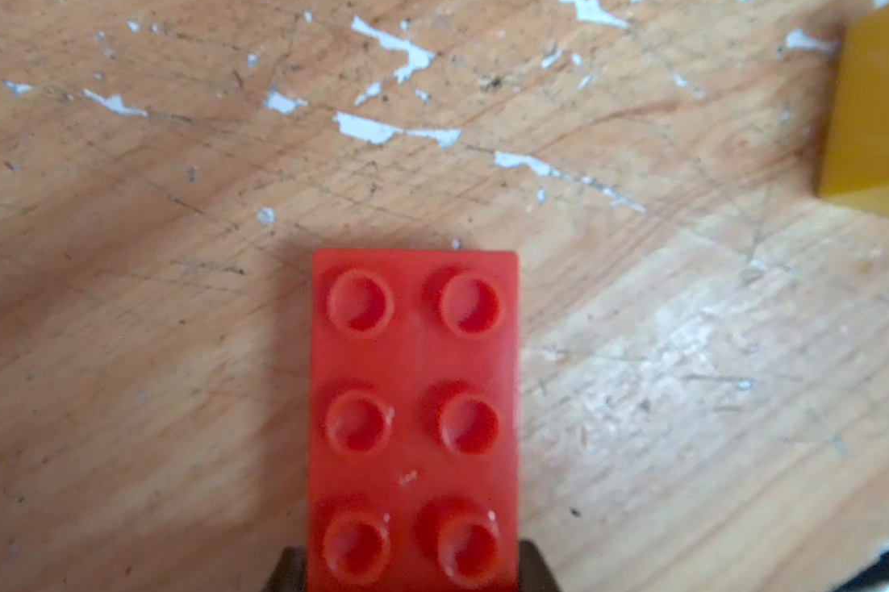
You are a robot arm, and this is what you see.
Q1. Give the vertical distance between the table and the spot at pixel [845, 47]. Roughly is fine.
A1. about 0 cm

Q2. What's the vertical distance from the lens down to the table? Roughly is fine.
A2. about 10 cm

